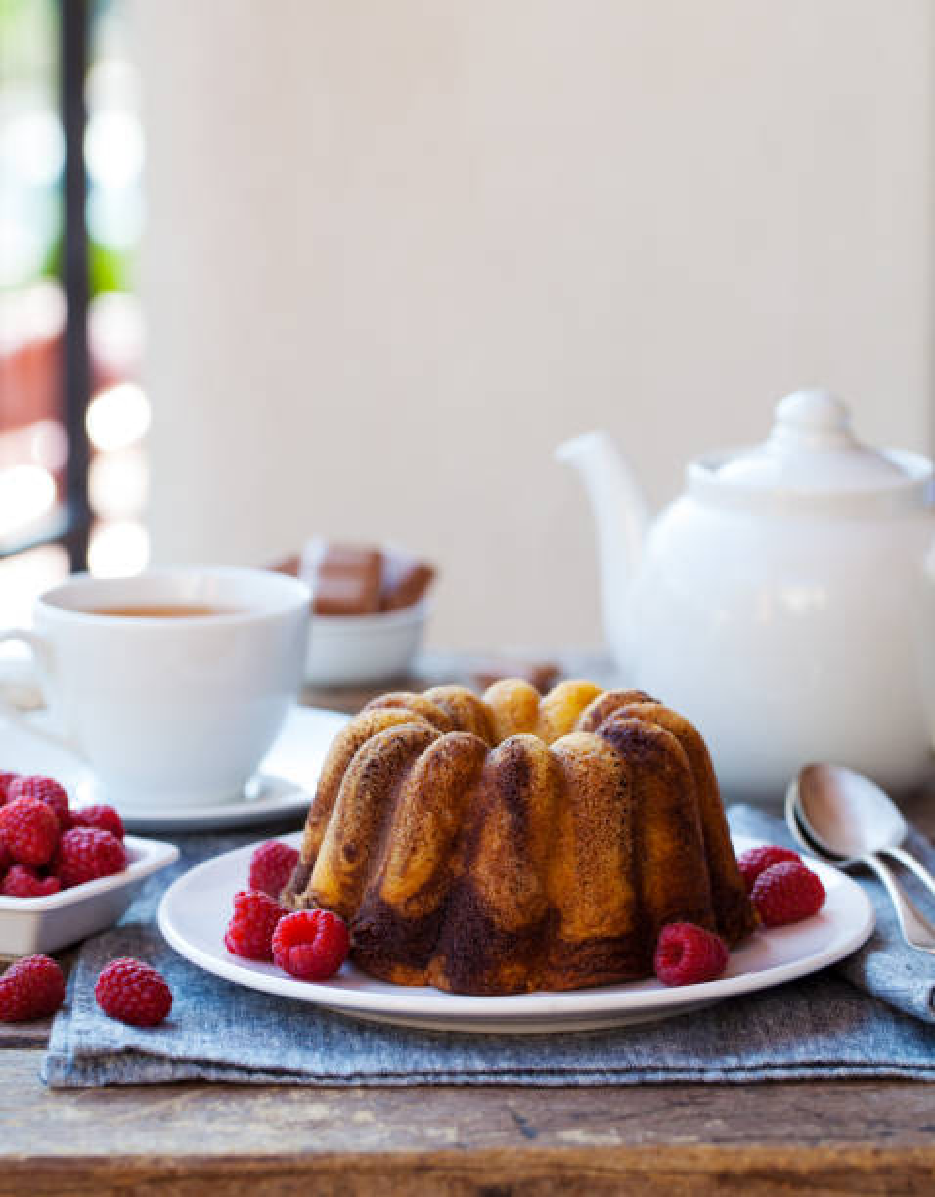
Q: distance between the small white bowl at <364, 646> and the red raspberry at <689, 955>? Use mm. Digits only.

449

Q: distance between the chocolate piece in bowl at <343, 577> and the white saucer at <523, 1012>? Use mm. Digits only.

491

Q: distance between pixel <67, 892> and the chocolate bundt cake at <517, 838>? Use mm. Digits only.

144

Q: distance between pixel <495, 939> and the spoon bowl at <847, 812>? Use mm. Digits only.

222

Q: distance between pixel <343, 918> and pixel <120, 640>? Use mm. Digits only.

187

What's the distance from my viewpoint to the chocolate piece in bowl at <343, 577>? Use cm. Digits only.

118.0

